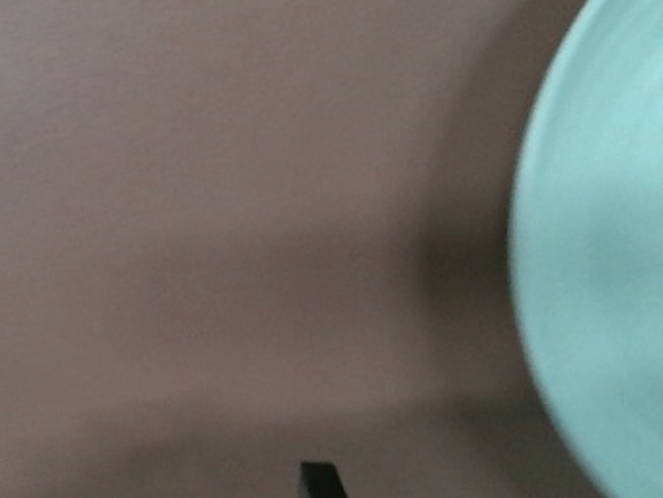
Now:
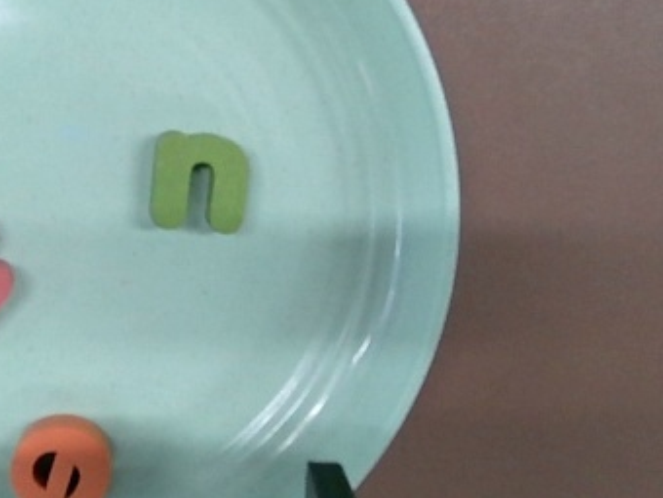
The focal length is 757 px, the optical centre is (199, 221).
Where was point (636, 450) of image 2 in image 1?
out of view
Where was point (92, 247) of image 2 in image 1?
out of view
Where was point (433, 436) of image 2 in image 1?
out of view
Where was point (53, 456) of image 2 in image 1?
out of view
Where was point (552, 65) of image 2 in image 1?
out of view
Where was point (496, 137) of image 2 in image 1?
out of view
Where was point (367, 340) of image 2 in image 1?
out of view
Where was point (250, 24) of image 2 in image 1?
out of view
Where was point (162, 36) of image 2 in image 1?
out of view
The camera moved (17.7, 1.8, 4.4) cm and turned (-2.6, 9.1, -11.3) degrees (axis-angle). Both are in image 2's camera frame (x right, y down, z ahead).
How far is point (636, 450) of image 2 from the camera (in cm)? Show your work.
Match in image 1: out of view, so can't triangulate
Depth ≈ 22.4 cm
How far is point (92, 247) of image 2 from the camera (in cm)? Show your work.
Match in image 1: out of view, so can't triangulate
Depth ≈ 19.0 cm
